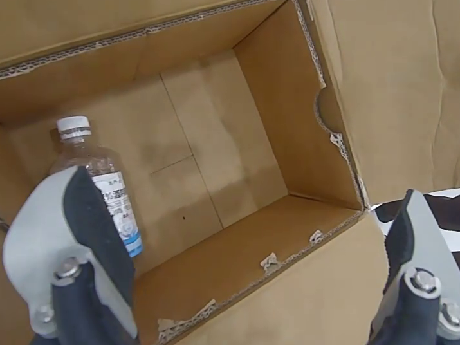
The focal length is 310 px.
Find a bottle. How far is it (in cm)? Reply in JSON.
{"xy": [81, 150], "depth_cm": 31.6}
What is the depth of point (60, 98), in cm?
30.2
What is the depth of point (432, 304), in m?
0.075
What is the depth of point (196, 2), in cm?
23.5
